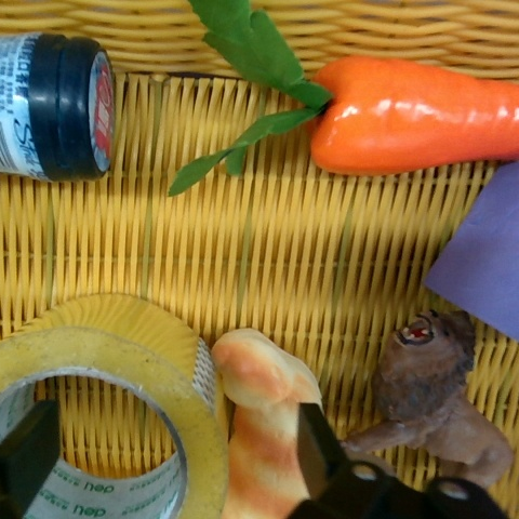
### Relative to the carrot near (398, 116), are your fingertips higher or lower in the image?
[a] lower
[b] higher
a

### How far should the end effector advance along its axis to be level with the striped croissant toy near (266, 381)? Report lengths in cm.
1.3 cm

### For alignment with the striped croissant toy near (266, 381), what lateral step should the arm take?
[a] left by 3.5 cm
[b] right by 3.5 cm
b

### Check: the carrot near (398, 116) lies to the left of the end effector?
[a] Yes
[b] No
b

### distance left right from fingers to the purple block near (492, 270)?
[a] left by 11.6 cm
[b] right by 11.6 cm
b

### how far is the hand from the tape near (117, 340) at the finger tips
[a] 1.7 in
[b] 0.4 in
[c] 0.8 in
a

